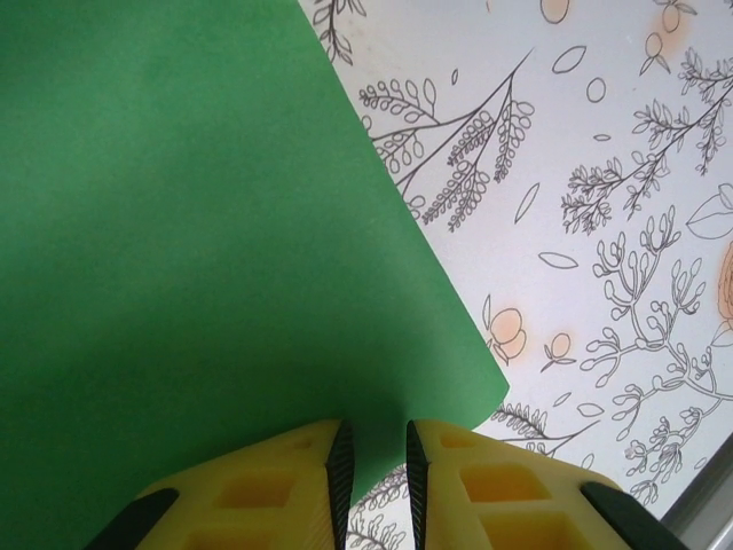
Give me the depth of point x=243, y=252.
a: 1.0 in
b: 1.7 in
c: 3.1 in
d: 0.5 in
c: 3.1 in

Can you estimate how far point x=635, y=361 is from point x=243, y=252?
a: 18.6 in
b: 4.7 in
c: 11.7 in
d: 7.4 in
b: 4.7 in

Point x=474, y=320 vs point x=635, y=361, which is nearer the lens?
a: point x=474, y=320
b: point x=635, y=361
a: point x=474, y=320

Say which is nearer to the lens: point x=410, y=225 or point x=119, y=304.
a: point x=410, y=225
b: point x=119, y=304
b: point x=119, y=304

How much is the distance from point x=431, y=233 to point x=236, y=394?
a: 2.0 in
b: 3.1 in
a: 2.0 in

Length of the straight line joining point x=119, y=304 and point x=474, y=320?
a: 2.9 in
b: 15.1 in
c: 5.0 in
d: 8.7 in
a: 2.9 in

Work out how far point x=236, y=394 is from the camera's viewpoint.
a: 4.9 in
b: 3.2 in
c: 2.1 in
d: 7.6 in
b: 3.2 in

Tell me if point x=431, y=233 is beyond 6 in from the camera.
a: No
b: Yes
a: No

